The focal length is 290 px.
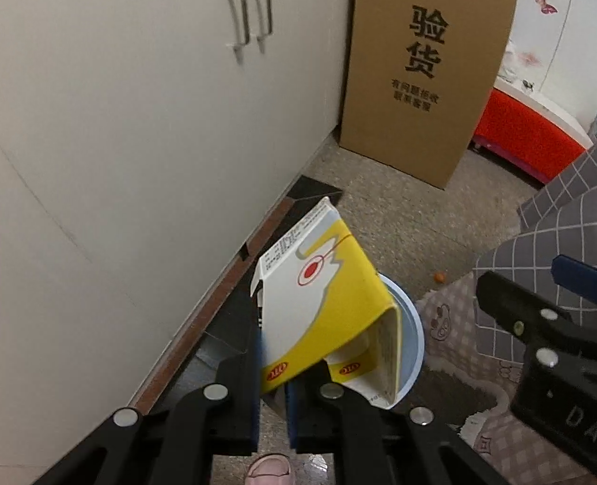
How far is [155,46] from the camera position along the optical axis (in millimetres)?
246

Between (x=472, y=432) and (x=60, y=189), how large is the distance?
1.725 feet

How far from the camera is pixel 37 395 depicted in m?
0.233

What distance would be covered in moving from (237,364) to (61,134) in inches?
10.63

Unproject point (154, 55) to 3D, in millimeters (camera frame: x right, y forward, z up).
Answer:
(-156, 252, 218)

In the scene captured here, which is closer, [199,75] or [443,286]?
[199,75]

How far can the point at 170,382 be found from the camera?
591mm

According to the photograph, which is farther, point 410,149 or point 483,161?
point 483,161

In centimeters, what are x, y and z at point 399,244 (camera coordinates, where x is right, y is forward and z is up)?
(30.3, 83.8, -0.3)

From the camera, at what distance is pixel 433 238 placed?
0.861 meters

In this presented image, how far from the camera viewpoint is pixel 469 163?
1104mm

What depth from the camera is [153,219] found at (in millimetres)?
382

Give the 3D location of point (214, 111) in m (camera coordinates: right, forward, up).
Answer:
(-0.125, 0.403, 0.203)

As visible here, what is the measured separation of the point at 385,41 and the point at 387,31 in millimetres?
34

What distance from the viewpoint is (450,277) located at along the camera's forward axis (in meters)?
0.783

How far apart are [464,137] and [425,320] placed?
2.221ft

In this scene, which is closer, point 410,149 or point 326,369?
point 326,369

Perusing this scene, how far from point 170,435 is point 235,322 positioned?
0.668m

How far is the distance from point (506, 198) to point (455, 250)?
48.0 cm

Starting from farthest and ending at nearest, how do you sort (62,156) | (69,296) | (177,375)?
(177,375) → (69,296) → (62,156)

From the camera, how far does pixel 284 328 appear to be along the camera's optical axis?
0.106 meters

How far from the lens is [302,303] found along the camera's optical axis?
0.356 feet

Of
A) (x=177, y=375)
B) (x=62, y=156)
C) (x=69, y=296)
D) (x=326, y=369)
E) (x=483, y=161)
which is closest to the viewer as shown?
(x=326, y=369)
